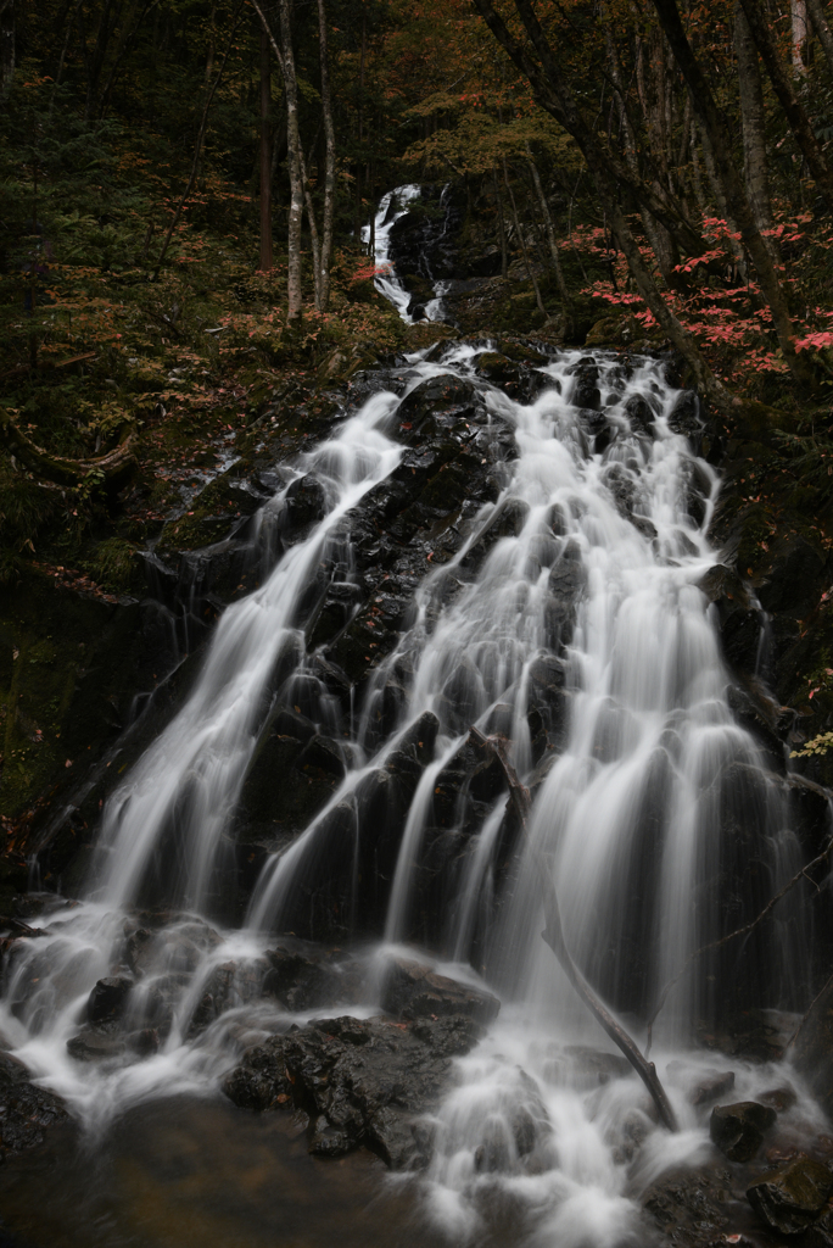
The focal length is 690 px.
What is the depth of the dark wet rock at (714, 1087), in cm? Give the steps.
Edge pixels: (688, 1099), (734, 1075)
Physical size ≈ 35.4 cm
Size in pixels = sqrt((734 - 688)^2 + (1099 - 1075)^2) = 52 px
Depth = focal length * physical size / size in pixels = 690 * 35.4 / 52 = 469.7 cm
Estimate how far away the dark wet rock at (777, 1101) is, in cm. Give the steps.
Edge pixels: (759, 1101), (794, 1092)
Physical size ≈ 24.4 cm
Size in pixels = sqrt((794 - 759)^2 + (1101 - 1092)^2) = 36 px
Depth = focal length * physical size / size in pixels = 690 * 24.4 / 36 = 467.7 cm
